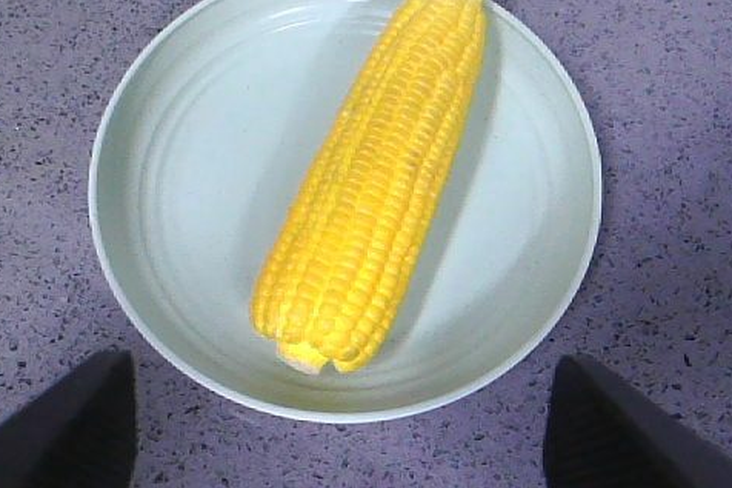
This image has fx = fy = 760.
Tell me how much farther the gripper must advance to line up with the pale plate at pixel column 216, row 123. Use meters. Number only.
0.214
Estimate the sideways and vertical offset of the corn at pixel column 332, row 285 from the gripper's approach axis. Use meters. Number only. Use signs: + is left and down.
+0.003, +0.041
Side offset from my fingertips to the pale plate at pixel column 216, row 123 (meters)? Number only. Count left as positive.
+0.053
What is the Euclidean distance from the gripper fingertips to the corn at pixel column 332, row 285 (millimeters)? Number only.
132
